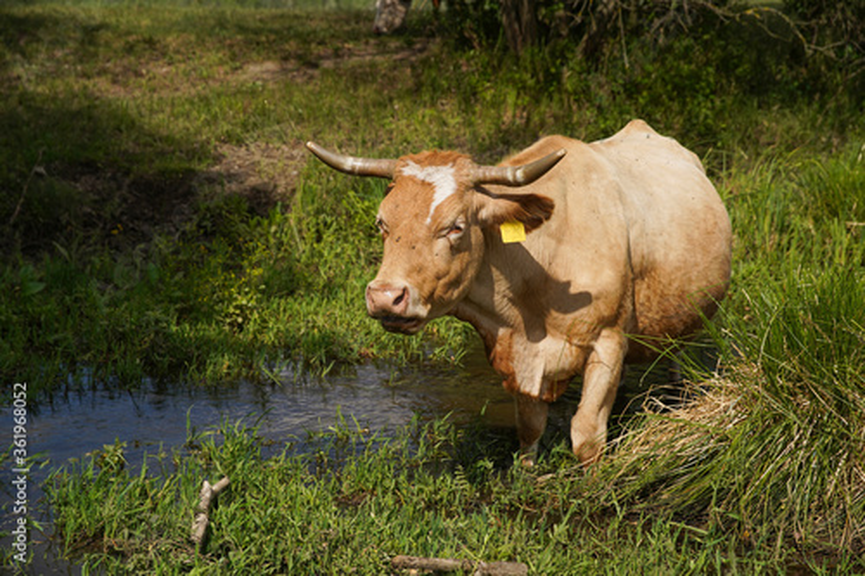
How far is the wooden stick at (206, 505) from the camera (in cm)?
390.8
